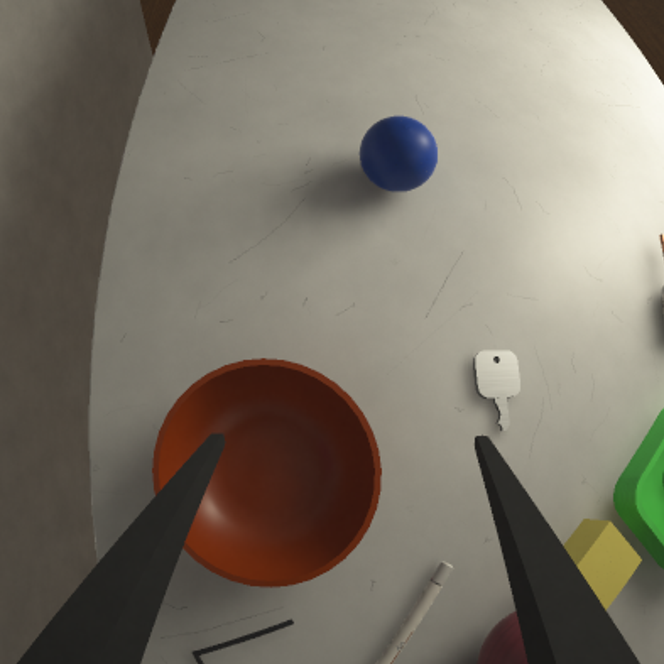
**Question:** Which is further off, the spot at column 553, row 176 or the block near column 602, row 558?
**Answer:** When the spot at column 553, row 176 and the block near column 602, row 558 are compared by camera distance, the farther is the spot at column 553, row 176.

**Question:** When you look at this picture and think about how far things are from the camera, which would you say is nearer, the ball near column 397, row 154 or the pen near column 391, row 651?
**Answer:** Between the ball near column 397, row 154 and the pen near column 391, row 651, the one closer to the camera is the pen.

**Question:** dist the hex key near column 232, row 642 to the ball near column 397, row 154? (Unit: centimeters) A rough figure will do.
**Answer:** Taking depth into account, the hex key near column 232, row 642 and the ball near column 397, row 154 are 27 centimeters apart.

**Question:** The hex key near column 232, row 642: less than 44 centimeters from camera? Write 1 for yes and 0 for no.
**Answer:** 1

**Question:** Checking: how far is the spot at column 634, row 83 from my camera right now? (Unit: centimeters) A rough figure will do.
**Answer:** The range from the camera to the spot at column 634, row 83 is 36 centimeters.

